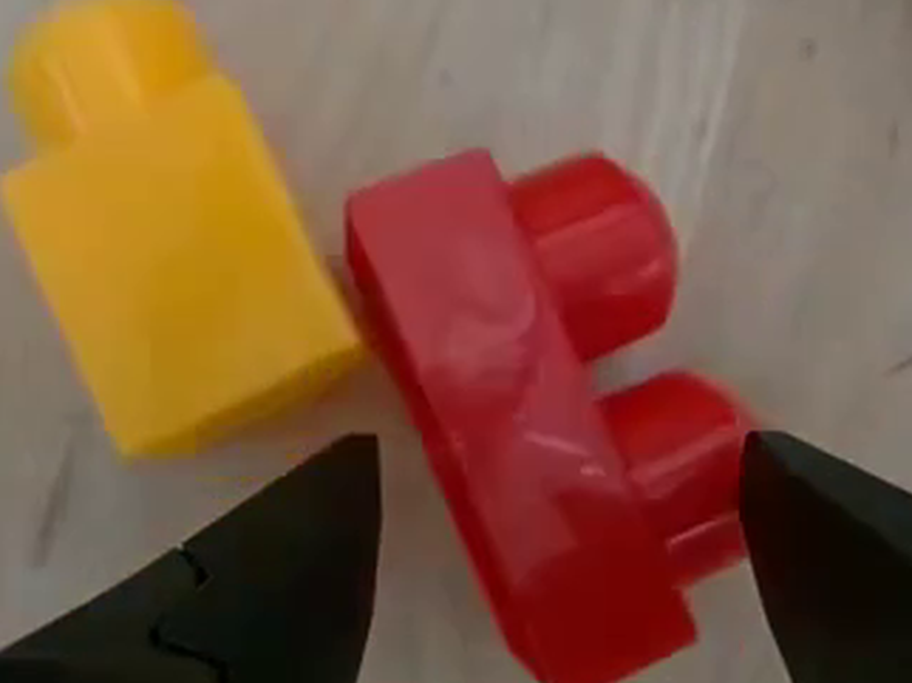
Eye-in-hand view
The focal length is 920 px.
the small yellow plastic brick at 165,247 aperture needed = 0.031 meters
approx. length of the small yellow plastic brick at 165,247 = 0.056 meters
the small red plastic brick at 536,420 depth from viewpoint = 0.105 meters
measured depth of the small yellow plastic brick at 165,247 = 0.107 meters
